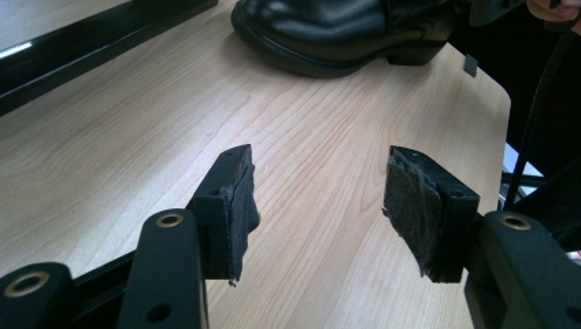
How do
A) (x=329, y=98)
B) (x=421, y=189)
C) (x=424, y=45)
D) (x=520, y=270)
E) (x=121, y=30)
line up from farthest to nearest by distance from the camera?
(x=424, y=45)
(x=329, y=98)
(x=121, y=30)
(x=421, y=189)
(x=520, y=270)

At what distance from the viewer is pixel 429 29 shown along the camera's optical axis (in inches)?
11.95

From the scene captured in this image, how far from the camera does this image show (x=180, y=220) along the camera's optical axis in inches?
2.83

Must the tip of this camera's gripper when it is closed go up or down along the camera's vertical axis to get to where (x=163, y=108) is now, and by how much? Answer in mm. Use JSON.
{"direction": "up", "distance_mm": 42}

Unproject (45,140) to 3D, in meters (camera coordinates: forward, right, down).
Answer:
(0.173, -0.144, -0.014)

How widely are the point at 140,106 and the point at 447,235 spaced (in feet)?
0.67

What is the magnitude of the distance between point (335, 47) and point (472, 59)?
29.6 centimetres

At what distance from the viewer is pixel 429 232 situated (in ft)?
0.27

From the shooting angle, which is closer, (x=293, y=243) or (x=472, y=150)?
(x=293, y=243)

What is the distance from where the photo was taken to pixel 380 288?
21.1 centimetres

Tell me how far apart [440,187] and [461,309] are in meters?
0.21

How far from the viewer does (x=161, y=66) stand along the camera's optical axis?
0.23 m

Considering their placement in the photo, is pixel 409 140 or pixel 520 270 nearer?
pixel 520 270

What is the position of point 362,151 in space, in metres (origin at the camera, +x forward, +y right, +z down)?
(0.267, 0.064, -0.012)

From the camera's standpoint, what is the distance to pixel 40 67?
0.18 meters

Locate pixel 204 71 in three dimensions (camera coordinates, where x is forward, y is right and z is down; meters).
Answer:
(0.242, -0.070, -0.076)

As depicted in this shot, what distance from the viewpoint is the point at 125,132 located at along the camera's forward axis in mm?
194

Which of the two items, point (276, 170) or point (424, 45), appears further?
point (424, 45)

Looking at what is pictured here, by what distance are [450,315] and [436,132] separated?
18.5 cm

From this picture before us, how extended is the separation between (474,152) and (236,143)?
0.27 metres

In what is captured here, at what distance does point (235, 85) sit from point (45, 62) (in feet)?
0.41

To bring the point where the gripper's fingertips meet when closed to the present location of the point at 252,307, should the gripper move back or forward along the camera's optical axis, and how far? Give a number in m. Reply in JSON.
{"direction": "forward", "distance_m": 0.062}

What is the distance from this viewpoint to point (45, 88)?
18.5 cm

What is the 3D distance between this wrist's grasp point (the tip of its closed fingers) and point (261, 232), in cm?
10.0

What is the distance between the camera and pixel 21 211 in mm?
153

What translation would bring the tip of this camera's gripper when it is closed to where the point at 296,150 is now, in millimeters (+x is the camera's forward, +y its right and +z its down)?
(128, -5, -14)

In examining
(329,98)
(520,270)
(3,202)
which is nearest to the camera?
(520,270)
